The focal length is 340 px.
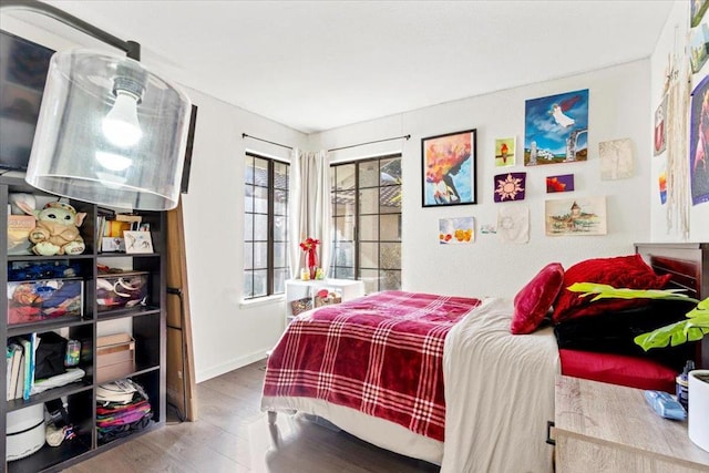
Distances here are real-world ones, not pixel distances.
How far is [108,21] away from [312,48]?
1.23 meters

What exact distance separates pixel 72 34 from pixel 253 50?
45.0 inches

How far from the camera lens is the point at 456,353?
5.41 feet

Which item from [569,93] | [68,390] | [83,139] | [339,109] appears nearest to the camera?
[83,139]

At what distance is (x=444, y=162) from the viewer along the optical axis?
3.38 m

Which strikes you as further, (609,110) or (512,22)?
(609,110)

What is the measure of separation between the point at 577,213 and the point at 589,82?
1.04 metres

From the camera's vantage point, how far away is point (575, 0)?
193cm

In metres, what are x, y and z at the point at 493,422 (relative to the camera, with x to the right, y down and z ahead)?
(0.62, 0.82, 1.52)

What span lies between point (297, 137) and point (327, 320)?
271cm

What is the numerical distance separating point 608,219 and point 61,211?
373cm

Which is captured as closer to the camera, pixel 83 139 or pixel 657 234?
pixel 83 139

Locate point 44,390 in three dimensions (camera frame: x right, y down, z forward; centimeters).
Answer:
(-167, 83, 186)

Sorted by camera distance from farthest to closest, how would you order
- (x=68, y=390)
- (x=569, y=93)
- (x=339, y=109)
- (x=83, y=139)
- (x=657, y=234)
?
(x=339, y=109) > (x=569, y=93) > (x=657, y=234) > (x=68, y=390) > (x=83, y=139)

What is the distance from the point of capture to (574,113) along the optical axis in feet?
9.14

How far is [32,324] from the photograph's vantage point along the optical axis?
1.84 m

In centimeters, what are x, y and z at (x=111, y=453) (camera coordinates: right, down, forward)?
(-140, 125, 199)

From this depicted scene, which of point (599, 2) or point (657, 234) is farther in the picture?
point (657, 234)

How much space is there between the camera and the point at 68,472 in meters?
1.81

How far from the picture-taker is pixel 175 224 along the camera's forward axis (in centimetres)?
245

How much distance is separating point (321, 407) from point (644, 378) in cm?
151

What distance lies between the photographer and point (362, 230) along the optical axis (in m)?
4.04

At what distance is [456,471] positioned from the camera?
153 cm
